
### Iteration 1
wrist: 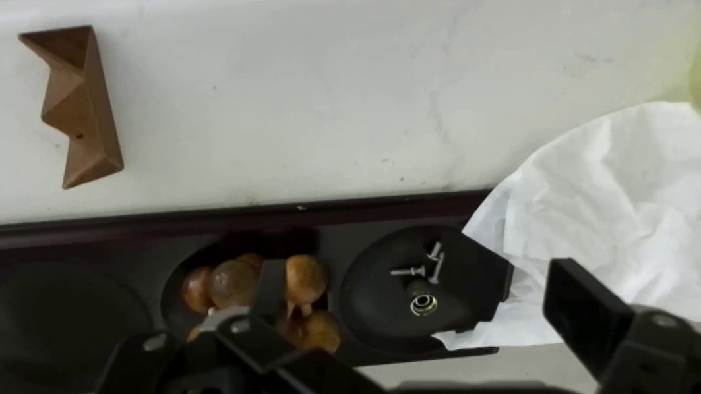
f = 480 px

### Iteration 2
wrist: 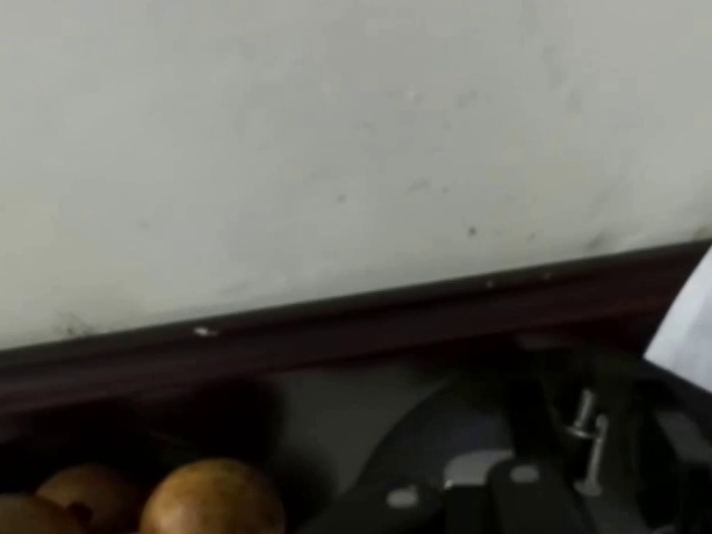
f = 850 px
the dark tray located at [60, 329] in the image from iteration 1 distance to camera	0.247 meters

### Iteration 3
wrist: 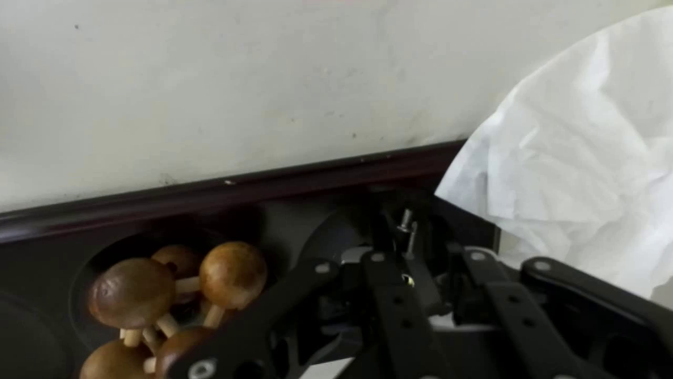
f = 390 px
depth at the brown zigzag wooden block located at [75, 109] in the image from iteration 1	0.188 meters
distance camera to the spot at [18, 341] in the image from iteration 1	0.247 meters
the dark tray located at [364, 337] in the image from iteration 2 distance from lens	0.159 meters
